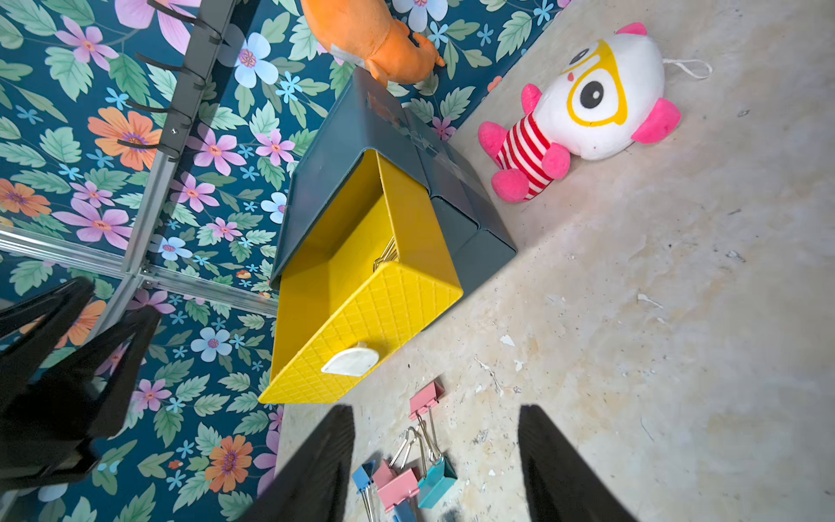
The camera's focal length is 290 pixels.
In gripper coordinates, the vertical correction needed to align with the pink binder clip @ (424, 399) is 23.1 cm down.
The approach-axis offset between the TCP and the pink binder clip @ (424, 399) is 19.2 cm.
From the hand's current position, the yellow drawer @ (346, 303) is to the left.
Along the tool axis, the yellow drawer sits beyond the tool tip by 8.3 cm.
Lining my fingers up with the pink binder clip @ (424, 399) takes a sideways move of 0.9 cm left.
